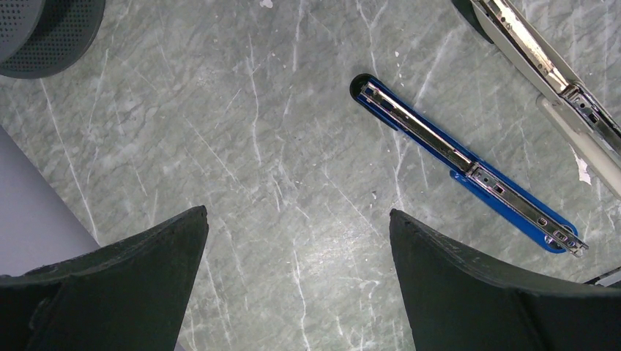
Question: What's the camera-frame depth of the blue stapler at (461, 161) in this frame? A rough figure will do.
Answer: Roughly 30 cm from the viewpoint.

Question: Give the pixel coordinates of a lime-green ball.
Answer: This image doesn't seem to have a lime-green ball in it.

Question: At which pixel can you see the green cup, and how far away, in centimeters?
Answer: I don't see the green cup anywhere in the frame.

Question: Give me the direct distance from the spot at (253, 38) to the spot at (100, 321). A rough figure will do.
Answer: Approximately 30 cm.

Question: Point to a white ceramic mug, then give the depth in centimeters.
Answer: The camera can't see the white ceramic mug from here.

